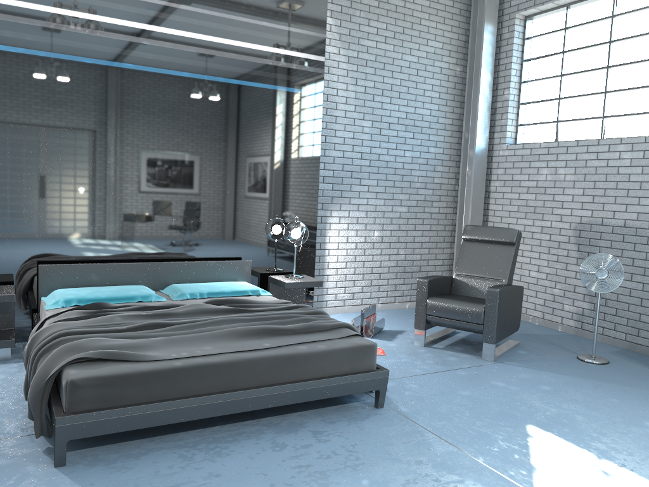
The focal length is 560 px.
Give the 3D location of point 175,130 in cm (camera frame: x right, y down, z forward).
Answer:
(-135, -102, 507)

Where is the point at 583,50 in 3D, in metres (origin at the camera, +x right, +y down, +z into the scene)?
(2.75, -2.05, 5.96)

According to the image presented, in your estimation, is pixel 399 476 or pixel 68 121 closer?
pixel 399 476

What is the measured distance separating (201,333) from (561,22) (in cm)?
529

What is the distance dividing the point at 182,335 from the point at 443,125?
4568 mm

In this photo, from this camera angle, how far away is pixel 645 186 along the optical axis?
519 centimetres

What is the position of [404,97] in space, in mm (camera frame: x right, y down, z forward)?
(913, -1669, 6448)

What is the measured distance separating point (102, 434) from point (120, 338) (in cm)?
64

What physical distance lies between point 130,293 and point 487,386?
2813 mm

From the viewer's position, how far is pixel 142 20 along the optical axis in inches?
190

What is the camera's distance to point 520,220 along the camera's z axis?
21.2 feet

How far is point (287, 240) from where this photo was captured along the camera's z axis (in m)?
5.45

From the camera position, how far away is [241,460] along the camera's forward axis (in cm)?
283

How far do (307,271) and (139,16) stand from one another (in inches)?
112

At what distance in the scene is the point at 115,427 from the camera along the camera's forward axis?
2752mm

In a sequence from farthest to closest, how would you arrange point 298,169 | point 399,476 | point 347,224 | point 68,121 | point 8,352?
point 347,224
point 298,169
point 68,121
point 8,352
point 399,476

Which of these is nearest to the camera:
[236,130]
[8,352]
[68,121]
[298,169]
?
[8,352]

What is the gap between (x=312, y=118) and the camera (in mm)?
5731

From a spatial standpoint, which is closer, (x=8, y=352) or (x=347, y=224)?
(x=8, y=352)

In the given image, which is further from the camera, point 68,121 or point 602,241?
point 602,241

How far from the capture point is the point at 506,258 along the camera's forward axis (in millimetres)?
5283

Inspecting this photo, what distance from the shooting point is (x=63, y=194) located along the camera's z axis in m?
4.67

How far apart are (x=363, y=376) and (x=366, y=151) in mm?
3373
